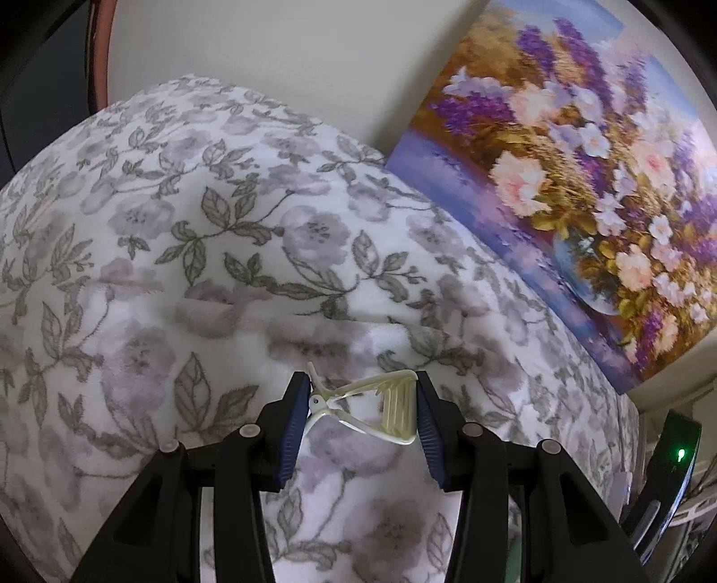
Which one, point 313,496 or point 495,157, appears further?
point 495,157

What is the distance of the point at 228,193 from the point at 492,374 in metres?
0.298

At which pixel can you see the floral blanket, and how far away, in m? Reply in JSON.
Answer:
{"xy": [224, 251], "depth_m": 0.199}

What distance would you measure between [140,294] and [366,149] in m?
0.322

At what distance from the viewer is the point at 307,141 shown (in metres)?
0.301

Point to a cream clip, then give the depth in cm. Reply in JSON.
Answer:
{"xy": [372, 408], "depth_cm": 18.6}

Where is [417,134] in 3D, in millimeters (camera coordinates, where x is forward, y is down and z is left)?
(278, -209, -73)

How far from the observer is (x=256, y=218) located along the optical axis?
0.734 feet

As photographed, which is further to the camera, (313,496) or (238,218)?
(238,218)

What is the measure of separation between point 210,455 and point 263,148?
31.6 cm

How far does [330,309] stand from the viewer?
20.9 cm

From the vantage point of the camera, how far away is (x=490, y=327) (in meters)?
0.258

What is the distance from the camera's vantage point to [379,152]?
1.192 ft

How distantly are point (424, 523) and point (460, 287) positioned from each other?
0.222m

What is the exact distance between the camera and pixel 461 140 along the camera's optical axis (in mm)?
259

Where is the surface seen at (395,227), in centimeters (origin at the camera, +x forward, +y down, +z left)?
(27.6, -8.4, -4.0)

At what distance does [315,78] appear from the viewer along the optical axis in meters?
0.308

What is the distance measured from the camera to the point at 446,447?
0.223ft

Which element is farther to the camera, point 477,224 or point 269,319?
point 477,224
